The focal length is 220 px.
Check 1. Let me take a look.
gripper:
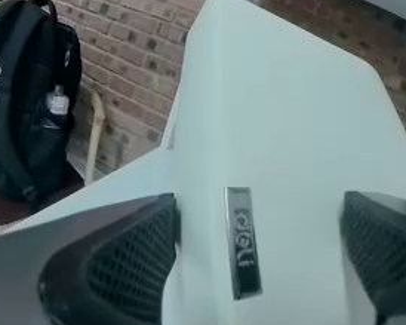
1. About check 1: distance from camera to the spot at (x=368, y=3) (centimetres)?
43.1
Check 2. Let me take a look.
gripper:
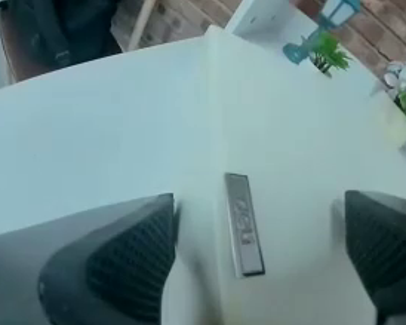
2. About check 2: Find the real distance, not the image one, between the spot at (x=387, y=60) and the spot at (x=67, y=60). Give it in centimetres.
84.9
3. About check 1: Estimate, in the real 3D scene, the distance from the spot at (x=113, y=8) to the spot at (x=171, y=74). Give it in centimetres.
36.4
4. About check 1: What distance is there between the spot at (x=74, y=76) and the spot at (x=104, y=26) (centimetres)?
27.7
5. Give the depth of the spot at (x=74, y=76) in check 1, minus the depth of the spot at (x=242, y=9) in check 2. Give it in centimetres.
36.3
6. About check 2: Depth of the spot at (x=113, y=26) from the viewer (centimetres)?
82.7
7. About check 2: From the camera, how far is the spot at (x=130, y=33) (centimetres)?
79.5
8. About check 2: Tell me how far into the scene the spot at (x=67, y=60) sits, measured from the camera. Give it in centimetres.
53.0
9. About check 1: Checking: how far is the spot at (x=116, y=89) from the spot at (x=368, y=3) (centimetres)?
93.0
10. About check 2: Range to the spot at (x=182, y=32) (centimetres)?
68.1
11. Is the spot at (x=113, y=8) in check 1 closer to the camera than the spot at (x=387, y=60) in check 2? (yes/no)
No
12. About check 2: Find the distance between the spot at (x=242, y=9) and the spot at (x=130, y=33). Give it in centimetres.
68.1
